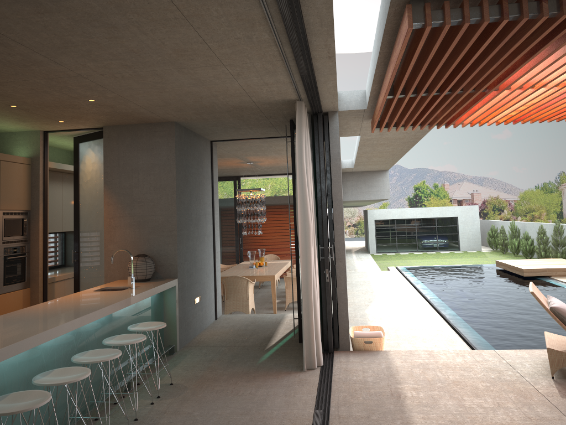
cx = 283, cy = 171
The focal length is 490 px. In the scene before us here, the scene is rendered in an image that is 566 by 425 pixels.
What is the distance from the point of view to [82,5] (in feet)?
9.55

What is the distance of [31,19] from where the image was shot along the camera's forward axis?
308 centimetres

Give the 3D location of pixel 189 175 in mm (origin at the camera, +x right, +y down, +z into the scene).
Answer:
(-1337, 61, 7010)

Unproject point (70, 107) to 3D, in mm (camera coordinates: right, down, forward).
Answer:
(-2369, -717, 5444)

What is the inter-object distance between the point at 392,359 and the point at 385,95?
9.84 feet

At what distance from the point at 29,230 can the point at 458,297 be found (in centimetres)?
869

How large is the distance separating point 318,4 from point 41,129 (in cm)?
510

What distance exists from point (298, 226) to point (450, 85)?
7.03 feet

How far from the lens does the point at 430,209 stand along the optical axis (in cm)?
3061

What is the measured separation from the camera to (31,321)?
386 centimetres

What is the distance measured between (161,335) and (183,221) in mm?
1486

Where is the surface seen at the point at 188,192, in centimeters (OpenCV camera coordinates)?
(-134, 30, 690)

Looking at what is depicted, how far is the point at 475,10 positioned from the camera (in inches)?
117

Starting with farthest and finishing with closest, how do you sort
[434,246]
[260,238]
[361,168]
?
[434,246], [260,238], [361,168]

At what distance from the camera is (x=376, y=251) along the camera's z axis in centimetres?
3091

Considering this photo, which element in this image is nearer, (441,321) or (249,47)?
(249,47)

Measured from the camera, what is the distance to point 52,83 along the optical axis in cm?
450

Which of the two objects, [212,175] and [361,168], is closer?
[212,175]

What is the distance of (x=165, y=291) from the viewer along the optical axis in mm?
6221

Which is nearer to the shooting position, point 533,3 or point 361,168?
point 533,3

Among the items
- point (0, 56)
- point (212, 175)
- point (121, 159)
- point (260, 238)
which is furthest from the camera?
point (260, 238)

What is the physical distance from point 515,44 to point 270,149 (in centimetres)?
650

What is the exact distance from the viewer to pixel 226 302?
30.1 ft
